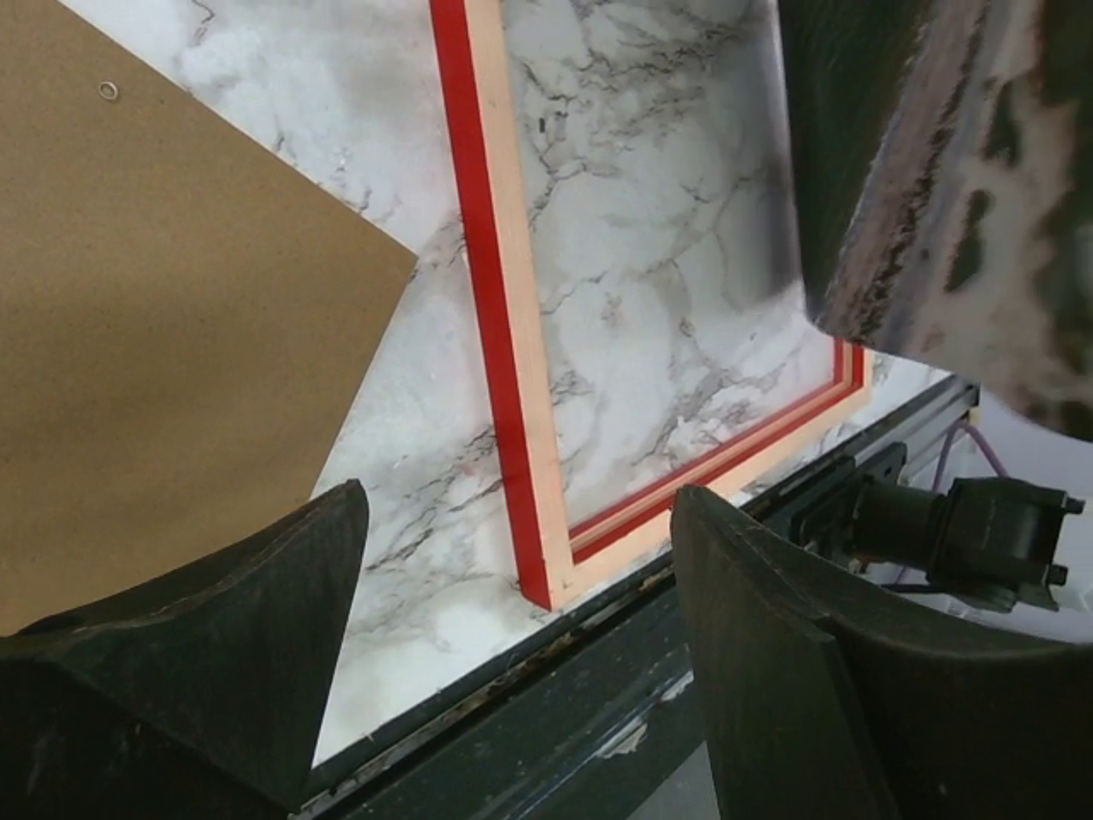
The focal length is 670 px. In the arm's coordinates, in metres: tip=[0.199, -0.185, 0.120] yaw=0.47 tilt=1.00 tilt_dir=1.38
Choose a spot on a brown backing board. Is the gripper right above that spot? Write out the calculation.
Brown backing board: at (198, 303)
Going straight down, the gripper lands at: (321, 443)
Error right in the image ≈ -0.034 m
Error up in the image ≈ 0.045 m
Image right, in the arm's axes = (cos(yaw), sin(yaw)) = (cos(0.47), sin(0.47)) = (0.892, 0.453)
Image up, in the arm's axes = (-sin(yaw), cos(yaw)) = (-0.453, 0.892)
Move = error right · image right + error up · image up = -0.034 · (0.892, 0.453) + 0.045 · (-0.453, 0.892) = (-0.051, 0.025) m
New position = tip + move = (0.199, -0.185) + (-0.051, 0.025) = (0.148, -0.160) m
Distance to move = √((-0.051)² + 0.025²) = 0.057 m
Lined up (within 0.02 m)? 0.057 ≥ 0.02, so no
